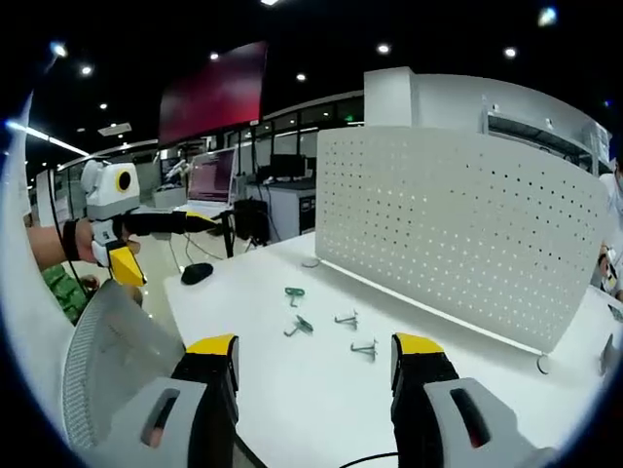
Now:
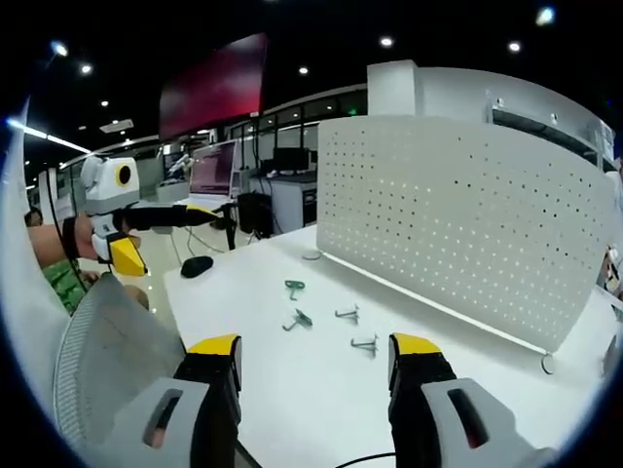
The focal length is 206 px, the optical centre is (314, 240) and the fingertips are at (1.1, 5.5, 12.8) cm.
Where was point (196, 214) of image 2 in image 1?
[195, 220]
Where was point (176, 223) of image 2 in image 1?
[175, 230]
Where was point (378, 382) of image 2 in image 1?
[377, 385]
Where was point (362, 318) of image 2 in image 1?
[361, 323]
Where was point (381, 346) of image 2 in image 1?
[381, 349]
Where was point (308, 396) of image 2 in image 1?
[310, 399]
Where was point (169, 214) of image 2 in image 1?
[168, 221]
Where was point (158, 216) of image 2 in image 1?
[157, 222]
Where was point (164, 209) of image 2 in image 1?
[164, 215]
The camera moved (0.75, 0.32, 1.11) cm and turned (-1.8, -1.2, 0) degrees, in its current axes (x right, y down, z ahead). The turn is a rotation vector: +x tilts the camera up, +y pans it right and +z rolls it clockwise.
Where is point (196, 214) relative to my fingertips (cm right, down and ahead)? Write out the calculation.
Match in image 1: (195, 220)
Lens distortion: too large to triangulate
Depth by eye ≈ 24.8 cm
Right of the camera ≈ -16.2 cm
Down from the camera ≈ -3.7 cm
From the fingertips = (right, down, depth) - fingertips = (-16.2, -3.7, 24.8) - (1.1, 5.5, 12.8) = (-17.3, -9.2, 12.0) cm
Between the fingers? no
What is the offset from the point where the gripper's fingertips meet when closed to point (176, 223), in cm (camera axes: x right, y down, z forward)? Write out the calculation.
Match in image 1: (175, 230)
Lens distortion: too large to triangulate
Depth by eye ≈ 23.8 cm
Right of the camera ≈ -19.0 cm
Down from the camera ≈ -2.4 cm
From the fingertips = (right, down, depth) - fingertips = (-19.0, -2.4, 23.8) - (1.1, 5.5, 12.8) = (-20.1, -7.9, 11.0) cm
Between the fingers? no
